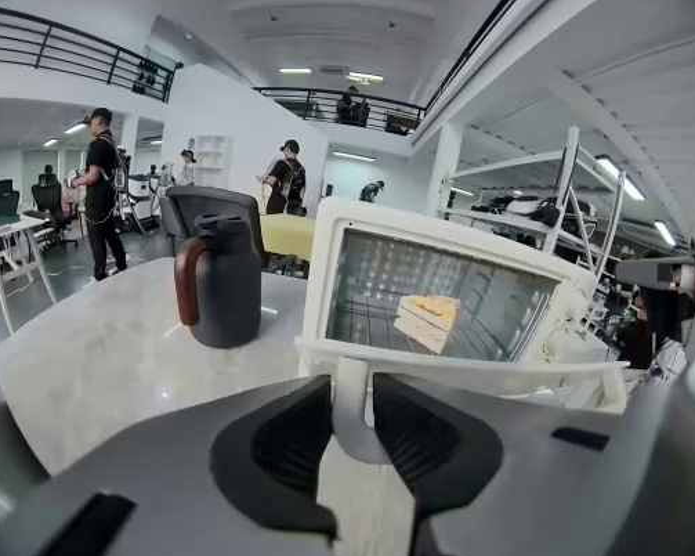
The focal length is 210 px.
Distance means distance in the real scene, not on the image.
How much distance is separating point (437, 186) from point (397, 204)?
110.90 inches

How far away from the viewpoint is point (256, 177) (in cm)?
334.0

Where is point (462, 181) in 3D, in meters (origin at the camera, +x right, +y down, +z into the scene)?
(1.435, -1.202, 2.275)

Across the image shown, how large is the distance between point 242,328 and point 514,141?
416.1cm

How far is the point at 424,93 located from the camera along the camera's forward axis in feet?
14.245

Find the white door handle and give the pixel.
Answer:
(350, 405)

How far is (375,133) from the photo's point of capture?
4.154 meters

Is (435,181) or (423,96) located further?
(423,96)

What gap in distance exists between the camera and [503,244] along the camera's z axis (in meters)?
0.200

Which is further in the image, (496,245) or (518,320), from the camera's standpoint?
(518,320)

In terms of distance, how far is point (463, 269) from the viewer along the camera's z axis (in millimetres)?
464

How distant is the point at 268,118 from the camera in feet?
9.798

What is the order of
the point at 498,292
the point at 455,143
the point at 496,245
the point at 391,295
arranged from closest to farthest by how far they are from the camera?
the point at 496,245 < the point at 498,292 < the point at 391,295 < the point at 455,143

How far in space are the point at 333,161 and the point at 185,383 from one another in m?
5.563

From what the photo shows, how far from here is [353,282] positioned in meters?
0.503

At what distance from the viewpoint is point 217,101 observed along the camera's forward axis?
277.2cm

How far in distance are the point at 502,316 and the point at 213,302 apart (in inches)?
19.34

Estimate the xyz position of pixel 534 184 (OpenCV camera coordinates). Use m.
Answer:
(1.639, -0.815, 1.369)
